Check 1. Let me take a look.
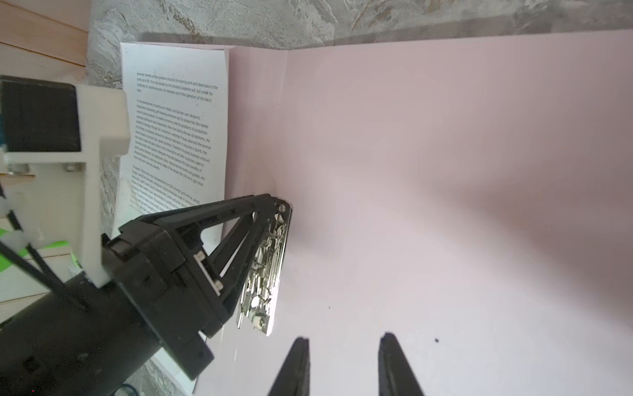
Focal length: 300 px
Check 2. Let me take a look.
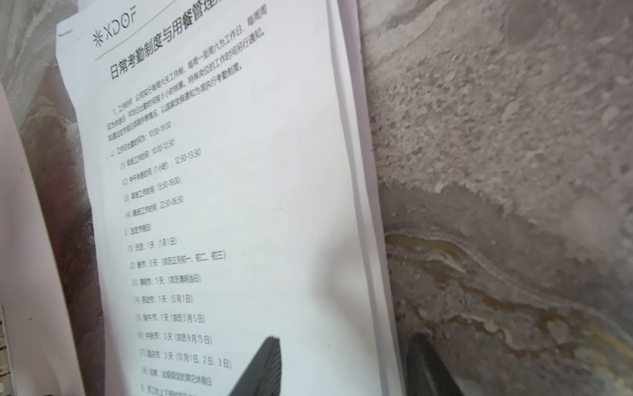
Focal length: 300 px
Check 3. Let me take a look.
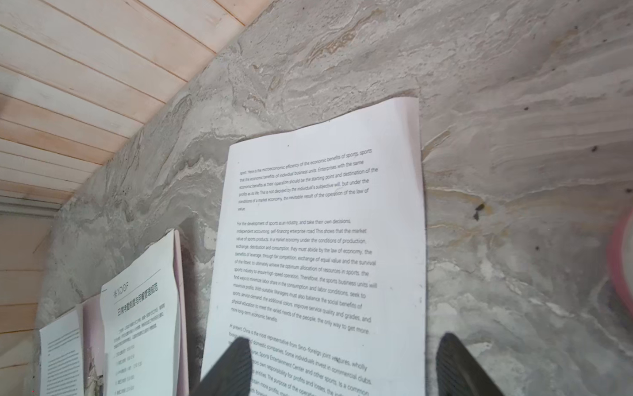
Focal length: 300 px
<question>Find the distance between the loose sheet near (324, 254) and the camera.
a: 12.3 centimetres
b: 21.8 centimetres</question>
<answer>b</answer>
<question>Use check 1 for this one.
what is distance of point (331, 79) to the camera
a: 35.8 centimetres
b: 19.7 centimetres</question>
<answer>b</answer>
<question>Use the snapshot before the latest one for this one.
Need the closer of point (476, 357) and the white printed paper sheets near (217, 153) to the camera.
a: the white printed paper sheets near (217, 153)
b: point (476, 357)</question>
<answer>b</answer>
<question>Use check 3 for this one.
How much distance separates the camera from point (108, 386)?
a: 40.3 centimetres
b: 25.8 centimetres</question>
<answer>a</answer>
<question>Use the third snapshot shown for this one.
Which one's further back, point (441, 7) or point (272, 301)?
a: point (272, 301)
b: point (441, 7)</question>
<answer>a</answer>
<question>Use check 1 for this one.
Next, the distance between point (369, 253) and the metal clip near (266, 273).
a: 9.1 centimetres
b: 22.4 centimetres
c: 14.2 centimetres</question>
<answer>a</answer>
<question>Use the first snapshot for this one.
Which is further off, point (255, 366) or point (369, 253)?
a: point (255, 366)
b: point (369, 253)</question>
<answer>a</answer>
